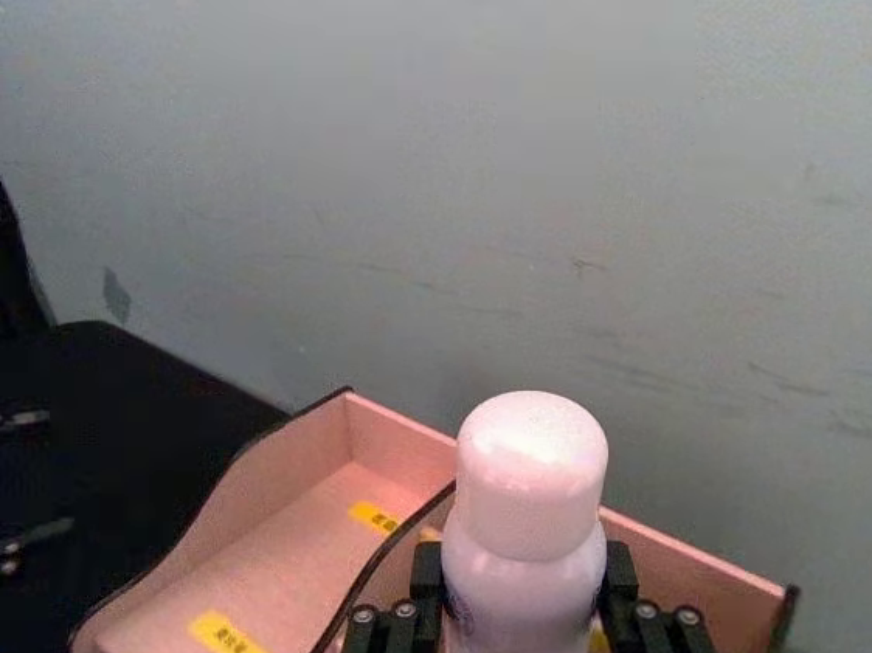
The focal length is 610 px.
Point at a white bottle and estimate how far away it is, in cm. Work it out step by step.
Location: (522, 543)
Endpoints: (442, 542), (604, 546)
Apparent span = sqrt((604 - 442)^2 + (546 - 542)^2) = 162 px
True span: about 3.8 cm
Depth = focal length * true span / apparent span = 610 * 3.8 / 162 = 14.3 cm
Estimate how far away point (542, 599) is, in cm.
13.9
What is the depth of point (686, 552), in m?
0.279
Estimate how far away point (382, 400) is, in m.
0.525
